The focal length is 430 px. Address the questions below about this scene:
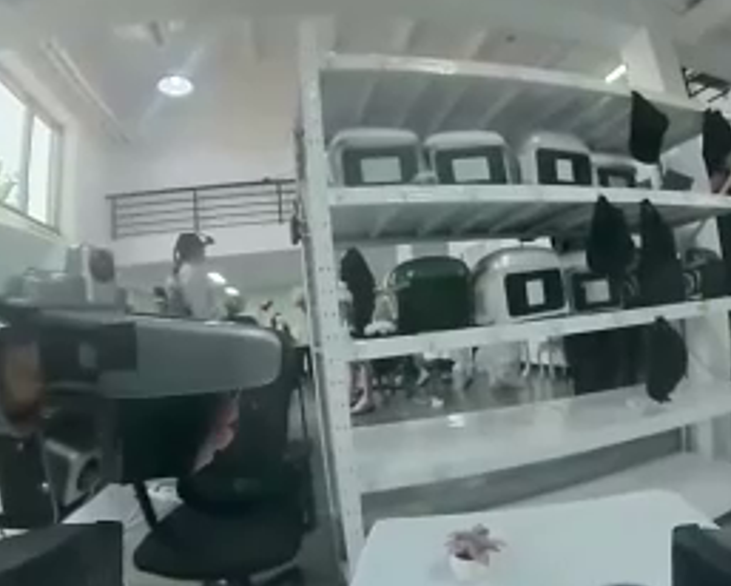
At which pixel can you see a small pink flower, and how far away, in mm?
(473,550), 543 mm

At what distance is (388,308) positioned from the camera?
138.7 cm

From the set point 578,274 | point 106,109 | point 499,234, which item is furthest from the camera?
point 106,109

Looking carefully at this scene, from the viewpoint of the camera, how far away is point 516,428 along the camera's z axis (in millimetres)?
1438

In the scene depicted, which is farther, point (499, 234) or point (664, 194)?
point (499, 234)

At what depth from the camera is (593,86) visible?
1337 mm

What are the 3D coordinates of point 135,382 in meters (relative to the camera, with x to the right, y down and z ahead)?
(-0.091, 0.034, 0.158)

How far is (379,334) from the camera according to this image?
1.154m

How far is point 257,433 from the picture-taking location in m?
1.408

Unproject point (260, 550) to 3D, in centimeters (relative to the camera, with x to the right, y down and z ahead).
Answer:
(-30.6, 71.9, 108.4)

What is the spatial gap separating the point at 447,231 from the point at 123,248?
5.785 m

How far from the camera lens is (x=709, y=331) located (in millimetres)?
1850

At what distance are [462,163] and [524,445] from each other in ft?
2.940

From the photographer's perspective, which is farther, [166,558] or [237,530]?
[237,530]

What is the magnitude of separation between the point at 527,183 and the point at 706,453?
1.784 m

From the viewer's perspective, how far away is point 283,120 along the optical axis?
6181mm

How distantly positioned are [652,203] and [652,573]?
49.56 inches

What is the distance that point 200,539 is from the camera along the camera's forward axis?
114.7cm
